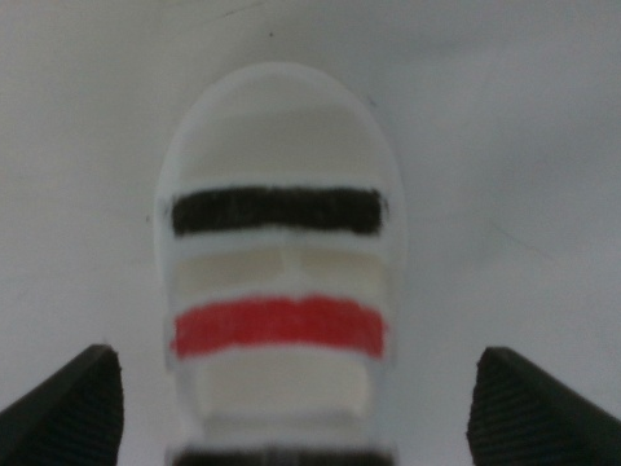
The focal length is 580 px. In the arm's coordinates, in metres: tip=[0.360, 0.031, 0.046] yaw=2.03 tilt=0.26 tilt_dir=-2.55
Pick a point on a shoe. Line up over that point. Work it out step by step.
Shoe: at (278, 285)
Spot straight below the gripper: (292, 393)
Gap right in the picture ≈ -0.002 m
Gap up in the picture ≈ 0.025 m
Picture right, in the arm's axes = (cos(yaw), sin(yaw)) = (cos(2.03), sin(2.03)) = (-0.443, 0.896)
Picture up, in the arm's axes = (-sin(yaw), cos(yaw)) = (-0.896, -0.443)
Move = gap right × picture right + gap up × picture up = -0.002 × (-0.443, 0.896) + 0.025 × (-0.896, -0.443) = (-0.022, -0.013) m
Target = tip + move = (0.360, 0.031) + (-0.022, -0.013) = (0.338, 0.018) m
Length of the move = √((-0.022)² + (-0.013)²) = 0.026 m
Already lined up (within 0.02 m)? 0.026 ≥ 0.02, so no
